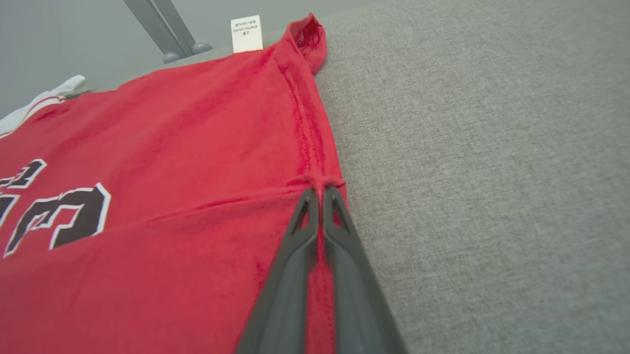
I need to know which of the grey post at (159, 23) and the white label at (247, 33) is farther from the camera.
the grey post

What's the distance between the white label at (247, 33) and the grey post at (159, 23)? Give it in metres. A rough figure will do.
0.41 m

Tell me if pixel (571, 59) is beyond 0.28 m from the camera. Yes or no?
no

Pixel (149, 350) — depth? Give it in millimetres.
105 mm

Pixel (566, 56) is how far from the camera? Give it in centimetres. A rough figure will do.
16 cm

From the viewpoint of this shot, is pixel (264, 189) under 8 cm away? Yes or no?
no

